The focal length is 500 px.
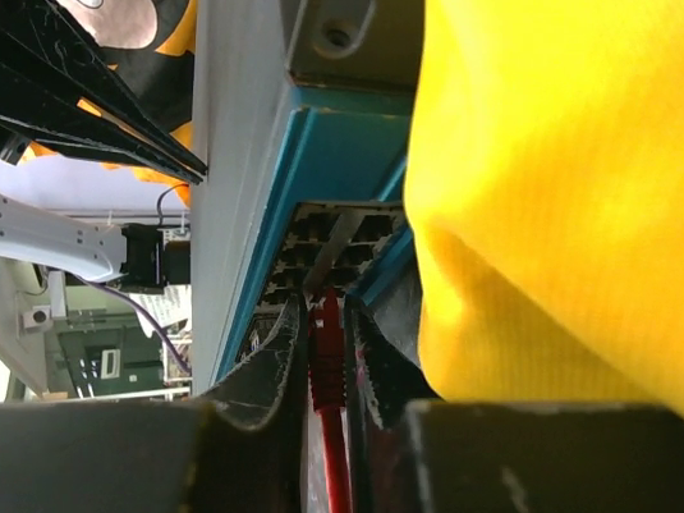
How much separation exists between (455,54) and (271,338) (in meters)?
0.071

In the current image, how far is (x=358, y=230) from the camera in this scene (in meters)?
0.116

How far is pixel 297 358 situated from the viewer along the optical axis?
0.356 feet

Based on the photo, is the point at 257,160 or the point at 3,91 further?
the point at 3,91

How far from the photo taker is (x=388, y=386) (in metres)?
0.083

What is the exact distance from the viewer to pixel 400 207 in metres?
0.110

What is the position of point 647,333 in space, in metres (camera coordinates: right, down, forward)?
(0.031, 0.008, 0.051)

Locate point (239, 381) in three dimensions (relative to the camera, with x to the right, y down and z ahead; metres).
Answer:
(-0.017, 0.021, 0.085)

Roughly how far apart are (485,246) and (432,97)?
20 millimetres

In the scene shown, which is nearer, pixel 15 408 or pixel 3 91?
pixel 15 408

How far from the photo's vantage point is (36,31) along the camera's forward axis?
0.627 feet

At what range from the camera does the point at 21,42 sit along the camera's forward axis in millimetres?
189

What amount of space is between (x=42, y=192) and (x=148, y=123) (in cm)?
85.4

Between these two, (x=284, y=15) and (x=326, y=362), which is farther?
(x=326, y=362)

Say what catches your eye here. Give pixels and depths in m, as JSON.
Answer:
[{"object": "red plug", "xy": [329, 342], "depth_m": 0.132}, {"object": "yellow cloth", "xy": [568, 163], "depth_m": 0.051}]

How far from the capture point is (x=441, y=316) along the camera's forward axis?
0.072 metres

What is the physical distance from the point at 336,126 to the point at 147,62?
1.826 ft

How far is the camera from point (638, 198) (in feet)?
0.158
